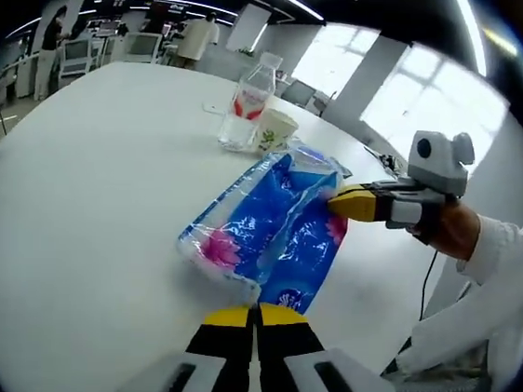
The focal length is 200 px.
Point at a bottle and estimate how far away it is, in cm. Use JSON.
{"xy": [256, 87], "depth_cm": 24.2}
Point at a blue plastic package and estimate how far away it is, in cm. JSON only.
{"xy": [266, 240], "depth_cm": 13.4}
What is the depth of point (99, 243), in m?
0.131
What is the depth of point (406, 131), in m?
1.759
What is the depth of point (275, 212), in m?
0.149
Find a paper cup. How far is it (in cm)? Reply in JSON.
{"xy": [277, 127], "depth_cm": 30.6}
